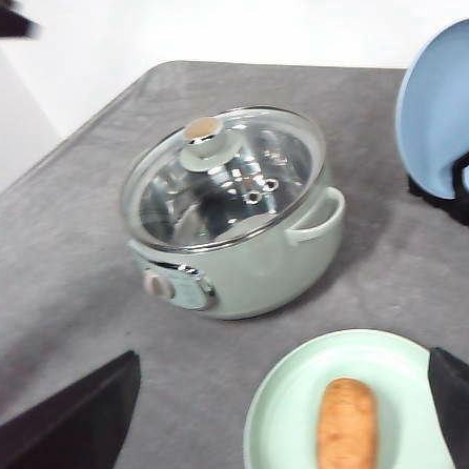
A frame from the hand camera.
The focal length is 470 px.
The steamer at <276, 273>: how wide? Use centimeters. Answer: 22.3
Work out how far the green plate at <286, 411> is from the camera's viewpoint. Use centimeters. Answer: 46.1
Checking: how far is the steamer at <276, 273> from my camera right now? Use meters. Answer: 0.490
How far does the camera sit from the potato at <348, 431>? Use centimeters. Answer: 38.8
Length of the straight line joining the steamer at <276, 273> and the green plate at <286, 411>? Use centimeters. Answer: 13.5
